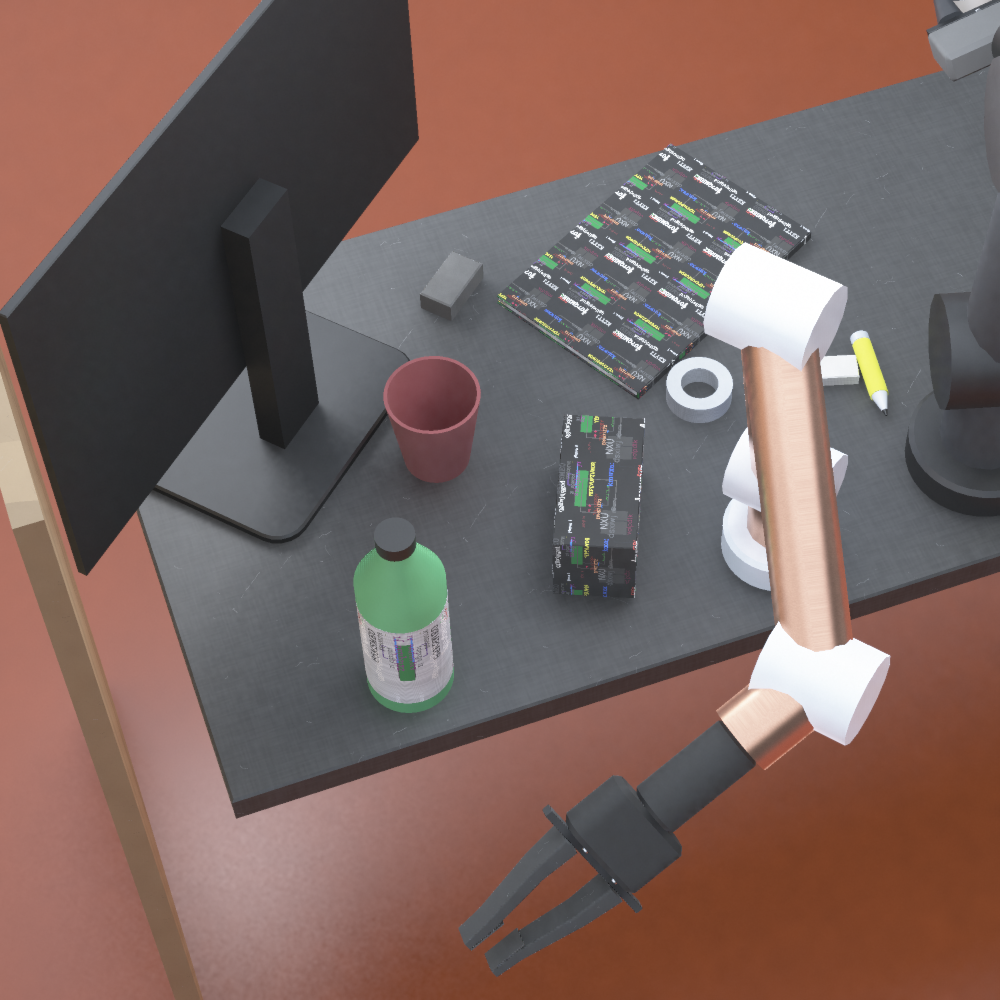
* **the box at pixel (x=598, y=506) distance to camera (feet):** 6.3
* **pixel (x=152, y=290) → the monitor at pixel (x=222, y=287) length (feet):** 0.4
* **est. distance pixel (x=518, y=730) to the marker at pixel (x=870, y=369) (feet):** 2.3
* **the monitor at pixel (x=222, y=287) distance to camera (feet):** 6.1
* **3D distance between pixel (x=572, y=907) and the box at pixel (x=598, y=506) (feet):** 1.2
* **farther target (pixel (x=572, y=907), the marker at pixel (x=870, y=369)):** marker at pixel (x=870, y=369)
